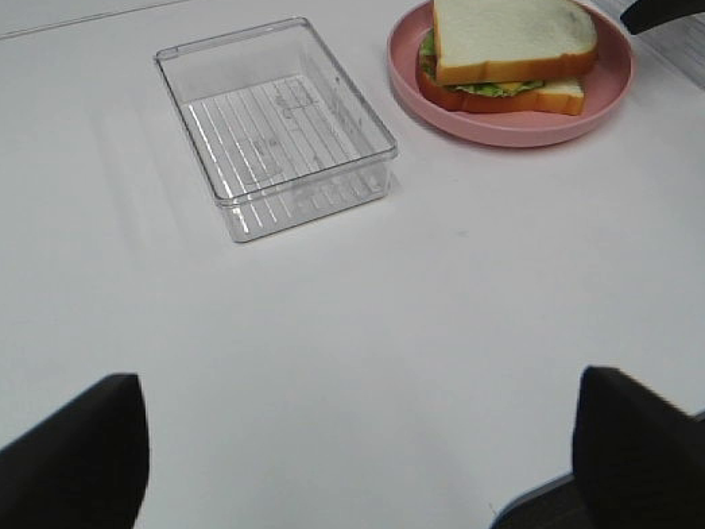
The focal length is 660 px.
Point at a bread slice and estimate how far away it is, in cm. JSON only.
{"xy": [503, 35], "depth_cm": 54.7}
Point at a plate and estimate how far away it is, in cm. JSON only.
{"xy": [608, 81], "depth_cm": 56.7}
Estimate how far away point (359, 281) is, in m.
0.450
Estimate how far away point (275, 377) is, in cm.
40.2
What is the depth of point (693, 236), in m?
0.475
